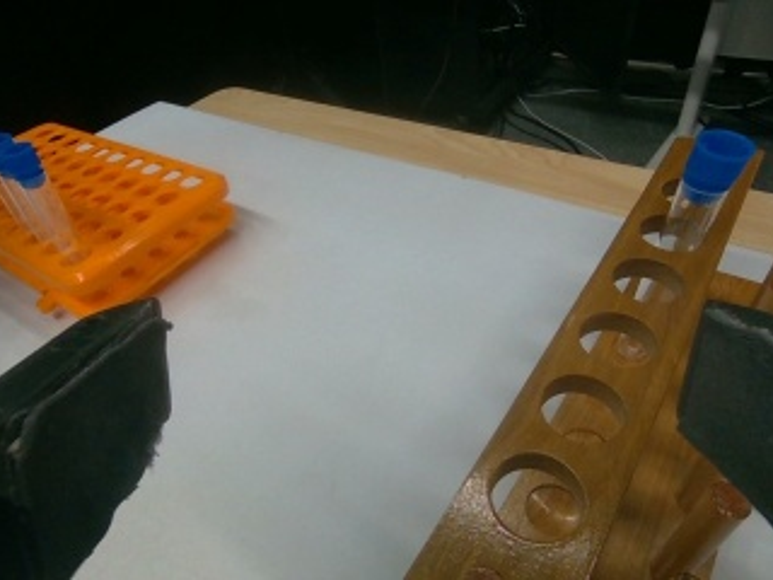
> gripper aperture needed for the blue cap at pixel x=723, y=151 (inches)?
~0.6 inches
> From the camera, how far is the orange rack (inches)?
~13.1 inches
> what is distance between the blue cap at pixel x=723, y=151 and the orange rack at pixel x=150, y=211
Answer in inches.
~11.8 inches
